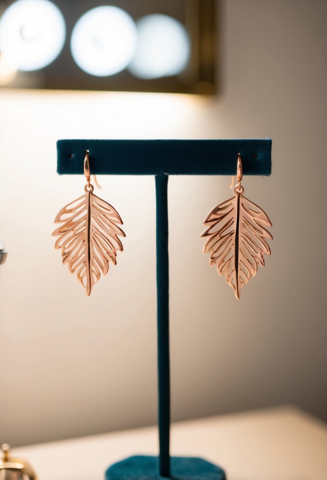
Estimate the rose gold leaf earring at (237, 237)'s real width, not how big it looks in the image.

2.4 cm

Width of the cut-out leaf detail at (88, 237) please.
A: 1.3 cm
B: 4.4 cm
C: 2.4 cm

C

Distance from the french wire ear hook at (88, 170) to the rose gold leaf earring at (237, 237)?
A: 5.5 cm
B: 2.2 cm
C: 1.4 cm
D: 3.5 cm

A

